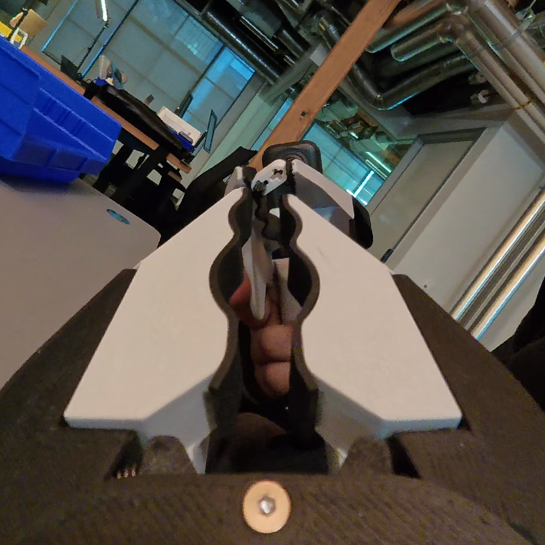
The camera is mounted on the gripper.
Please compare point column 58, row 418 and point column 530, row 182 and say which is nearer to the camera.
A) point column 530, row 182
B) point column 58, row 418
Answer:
B) point column 58, row 418
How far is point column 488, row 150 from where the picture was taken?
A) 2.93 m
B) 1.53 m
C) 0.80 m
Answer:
A) 2.93 m
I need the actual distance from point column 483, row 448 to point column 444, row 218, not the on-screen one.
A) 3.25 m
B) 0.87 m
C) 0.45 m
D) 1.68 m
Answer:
A) 3.25 m
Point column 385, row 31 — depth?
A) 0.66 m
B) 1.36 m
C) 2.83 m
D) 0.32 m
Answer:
C) 2.83 m
